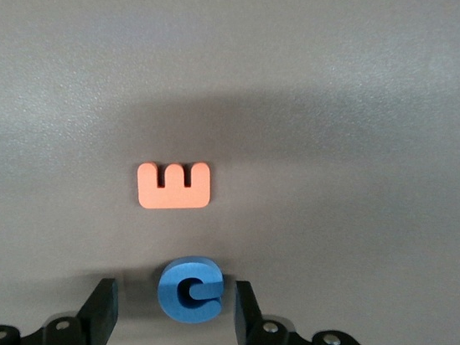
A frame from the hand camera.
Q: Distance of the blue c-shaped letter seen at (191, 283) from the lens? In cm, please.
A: Looks like 15.7 centimeters.
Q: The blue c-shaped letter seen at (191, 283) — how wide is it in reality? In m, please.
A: It measures about 0.031 meters.
